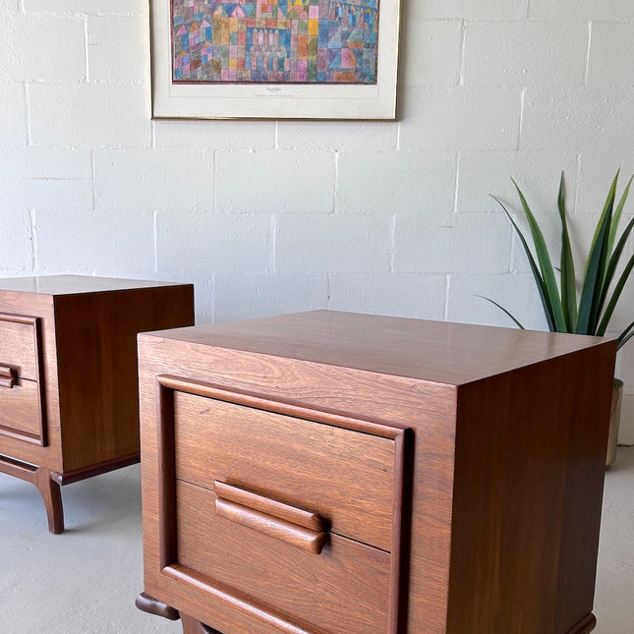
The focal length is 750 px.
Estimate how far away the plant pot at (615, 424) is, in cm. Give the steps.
Edges: (619, 379), (610, 469)
Physical size ≈ 29.8 cm
Apparent size = sqrt((619 - 610)^2 + (469 - 379)^2) = 90 px
Distance = focal length * physical size / apparent size = 750 * 29.8 / 90 = 248.3 cm
